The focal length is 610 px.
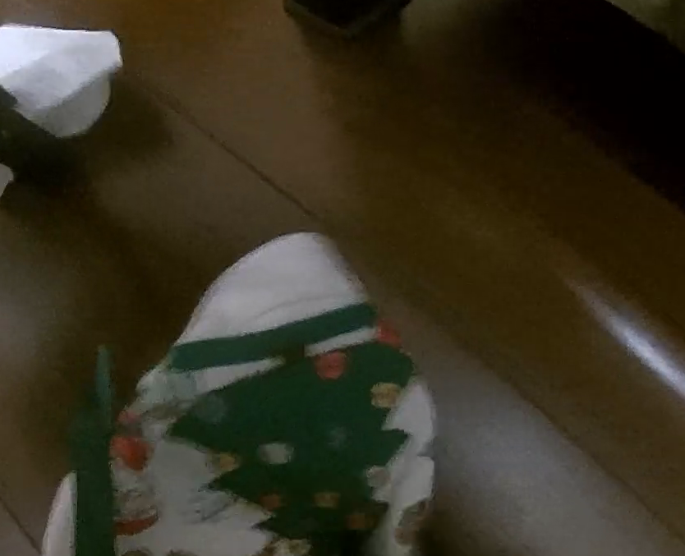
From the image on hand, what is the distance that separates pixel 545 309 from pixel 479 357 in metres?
0.03

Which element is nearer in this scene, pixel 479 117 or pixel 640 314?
pixel 640 314

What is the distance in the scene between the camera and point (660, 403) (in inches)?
6.18

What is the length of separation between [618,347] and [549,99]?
3.43 inches

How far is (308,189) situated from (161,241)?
0.05 metres

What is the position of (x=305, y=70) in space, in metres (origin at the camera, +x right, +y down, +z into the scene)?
(-0.014, -0.075, 0.211)

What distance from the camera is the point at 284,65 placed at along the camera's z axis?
0.698ft

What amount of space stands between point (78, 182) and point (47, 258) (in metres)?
0.03

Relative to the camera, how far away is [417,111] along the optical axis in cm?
19.8

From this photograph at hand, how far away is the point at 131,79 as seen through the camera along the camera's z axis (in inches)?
8.76

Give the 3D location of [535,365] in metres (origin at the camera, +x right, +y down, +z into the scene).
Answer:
(0.054, 0.024, 0.166)

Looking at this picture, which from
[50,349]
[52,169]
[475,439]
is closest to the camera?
[475,439]

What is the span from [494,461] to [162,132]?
158 mm

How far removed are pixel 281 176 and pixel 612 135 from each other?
0.359 feet

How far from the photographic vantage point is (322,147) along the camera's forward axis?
0.20m

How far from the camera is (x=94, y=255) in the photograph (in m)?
0.20

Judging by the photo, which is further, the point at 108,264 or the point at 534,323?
the point at 108,264

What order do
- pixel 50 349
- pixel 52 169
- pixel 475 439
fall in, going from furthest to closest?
pixel 52 169
pixel 50 349
pixel 475 439

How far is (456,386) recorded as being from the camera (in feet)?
0.55

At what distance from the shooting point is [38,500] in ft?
0.57

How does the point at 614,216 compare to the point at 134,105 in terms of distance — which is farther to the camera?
the point at 134,105

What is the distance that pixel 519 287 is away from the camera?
0.571 ft

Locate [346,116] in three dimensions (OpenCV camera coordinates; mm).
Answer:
(1, -55, 201)
